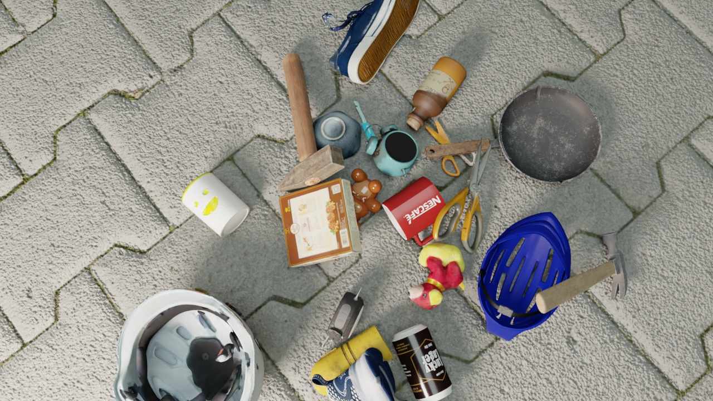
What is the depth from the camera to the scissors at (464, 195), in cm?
98.0
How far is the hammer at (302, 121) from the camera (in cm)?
103.4
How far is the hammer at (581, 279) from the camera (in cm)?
86.7
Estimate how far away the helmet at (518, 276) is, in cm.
88.1
